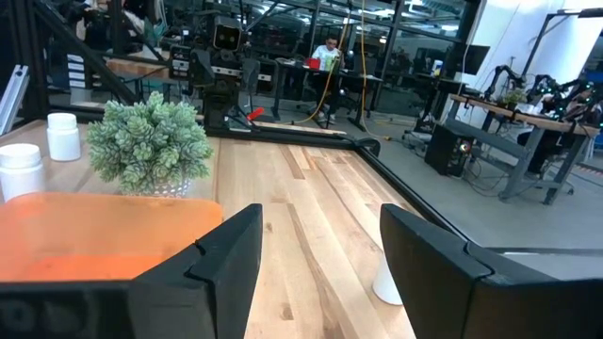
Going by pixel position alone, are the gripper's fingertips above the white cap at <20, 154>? no
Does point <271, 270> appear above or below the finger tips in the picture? below
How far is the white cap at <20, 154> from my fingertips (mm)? 410
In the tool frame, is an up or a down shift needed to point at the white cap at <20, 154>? down
